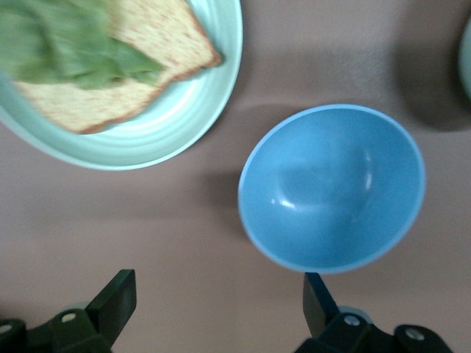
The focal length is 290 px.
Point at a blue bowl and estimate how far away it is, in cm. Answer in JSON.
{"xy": [333, 182], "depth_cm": 25.5}
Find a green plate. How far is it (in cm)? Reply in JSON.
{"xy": [184, 113], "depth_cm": 23.7}
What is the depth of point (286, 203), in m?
0.259
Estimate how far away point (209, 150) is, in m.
0.256
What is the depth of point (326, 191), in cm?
25.8
